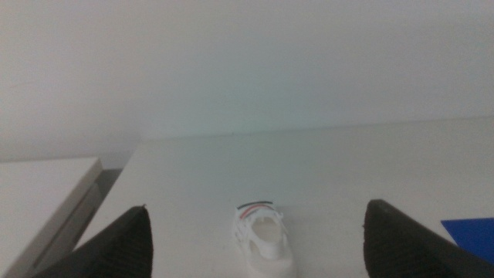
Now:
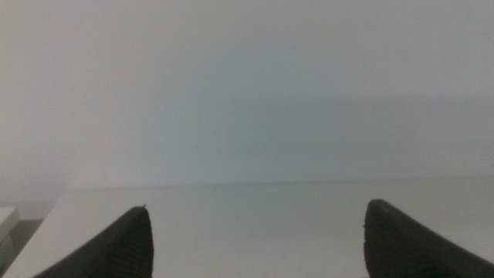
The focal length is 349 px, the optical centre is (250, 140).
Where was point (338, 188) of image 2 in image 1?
[417, 129]
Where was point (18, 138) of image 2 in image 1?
[93, 93]
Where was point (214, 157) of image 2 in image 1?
[279, 103]
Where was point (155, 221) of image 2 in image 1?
[225, 167]
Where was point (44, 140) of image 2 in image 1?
[117, 93]
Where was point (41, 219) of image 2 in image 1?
[121, 168]
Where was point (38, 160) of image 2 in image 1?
[113, 113]
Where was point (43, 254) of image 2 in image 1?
[126, 198]
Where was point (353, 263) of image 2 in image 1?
[438, 207]
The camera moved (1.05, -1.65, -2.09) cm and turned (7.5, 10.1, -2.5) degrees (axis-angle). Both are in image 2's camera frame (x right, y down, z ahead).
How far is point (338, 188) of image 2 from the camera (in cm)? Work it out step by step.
Same point in image 1: (417, 129)
Lens distortion: small
With the camera's turn undone = (417, 129) rotated by (-7.5, -10.1, 2.5) degrees = (347, 180)
Shift in x = 347 - 338 = 9 px, too small to triangulate
Depth by eye: about 69.5 cm
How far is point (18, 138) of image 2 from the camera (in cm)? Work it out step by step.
Same point in image 1: (93, 93)
Lens distortion: small
With the camera's turn undone = (93, 93) rotated by (-7.5, -10.1, 2.5) degrees = (16, 128)
Shift in y = 128 - 138 = -10 px
Pixels from centre = 128 - 140 = -12 px
Depth = (focal length * move down - pixels from centre * move ahead) / shift = (349 * (-1.65) - (-12) * (-2.09)) / (-10) = (-575.85 - 25.08) / (-10) = -600.93 / (-10) = 60.1 cm
